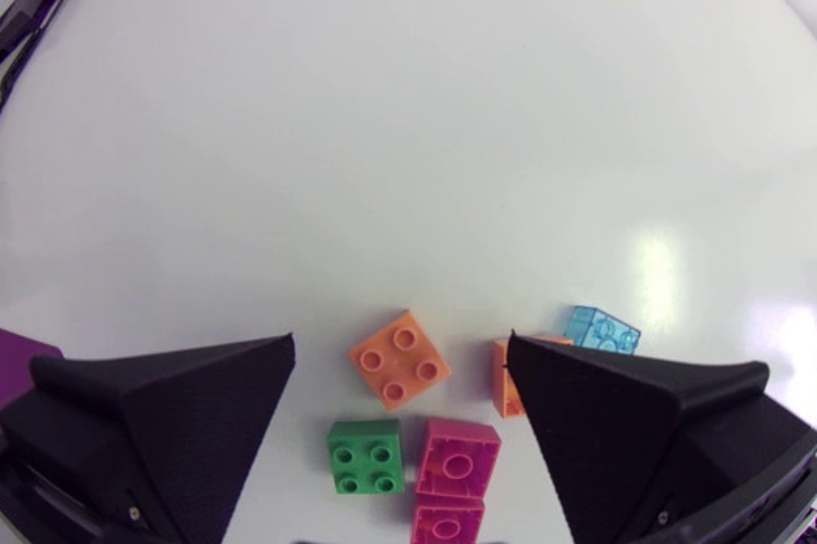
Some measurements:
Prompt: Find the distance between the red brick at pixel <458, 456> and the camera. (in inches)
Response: It's about 5.3 in away.

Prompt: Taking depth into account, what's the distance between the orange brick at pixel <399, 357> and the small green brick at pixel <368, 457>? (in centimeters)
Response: 4.8 cm or so.

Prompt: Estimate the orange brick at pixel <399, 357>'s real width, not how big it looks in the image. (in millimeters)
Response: I'd put it at 32 mm.

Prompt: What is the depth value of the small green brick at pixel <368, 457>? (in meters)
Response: 0.133 m from the camera.

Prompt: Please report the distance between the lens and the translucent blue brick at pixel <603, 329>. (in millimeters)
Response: Maybe 134 mm.

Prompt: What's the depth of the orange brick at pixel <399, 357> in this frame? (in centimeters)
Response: Depth: 13.9 cm.

